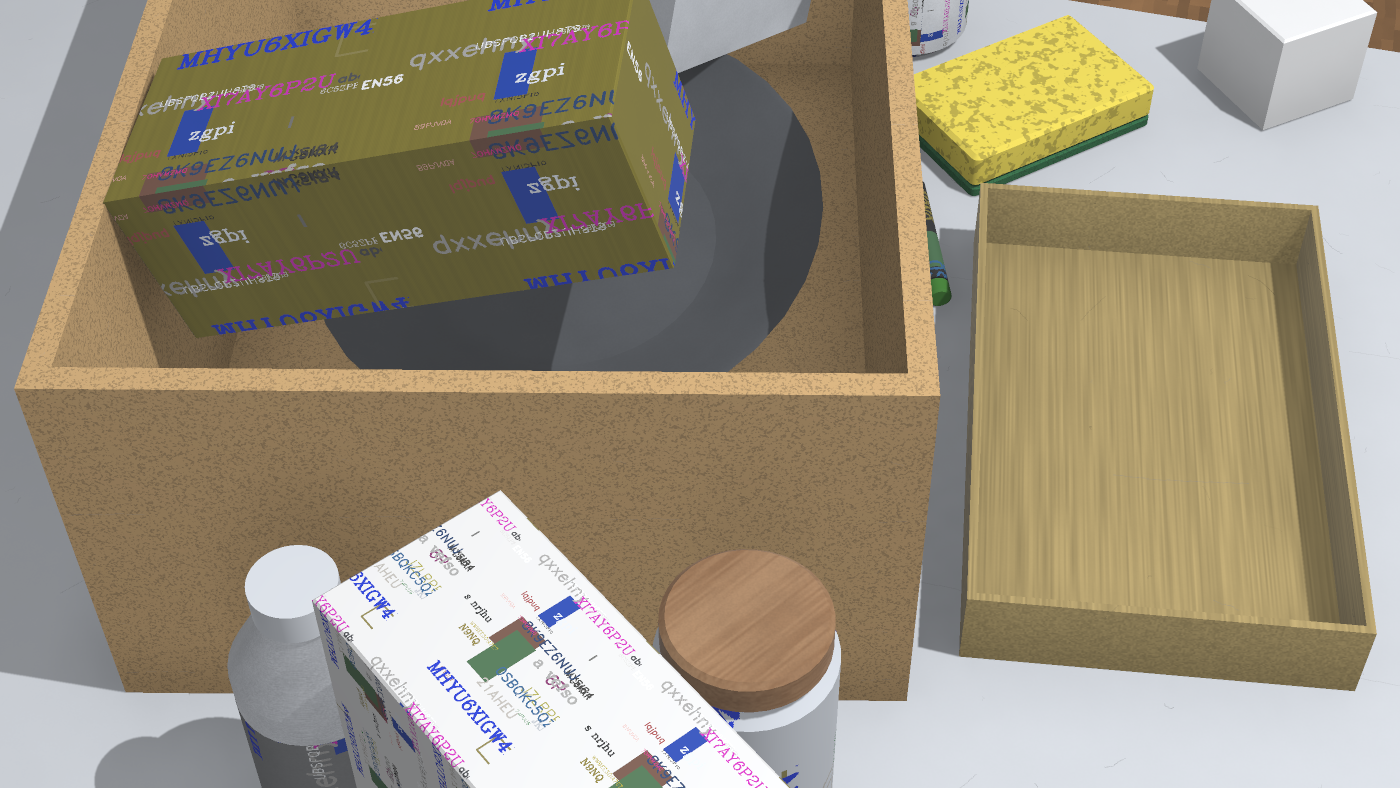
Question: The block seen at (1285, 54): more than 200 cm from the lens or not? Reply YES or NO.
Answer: NO

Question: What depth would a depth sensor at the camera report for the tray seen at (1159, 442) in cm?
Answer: I'd say 86.9 cm.

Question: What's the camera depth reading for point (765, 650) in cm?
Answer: Depth: 62.9 cm.

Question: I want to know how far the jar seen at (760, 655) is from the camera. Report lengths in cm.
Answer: Depth: 62.8 cm.

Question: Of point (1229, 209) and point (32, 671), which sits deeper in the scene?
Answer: Point (1229, 209), I'd say.

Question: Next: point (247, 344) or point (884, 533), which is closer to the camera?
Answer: Point (884, 533).

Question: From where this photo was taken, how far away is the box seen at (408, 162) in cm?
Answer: That's 69.8 cm.

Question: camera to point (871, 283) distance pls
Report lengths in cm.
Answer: The depth is 86.1 cm.

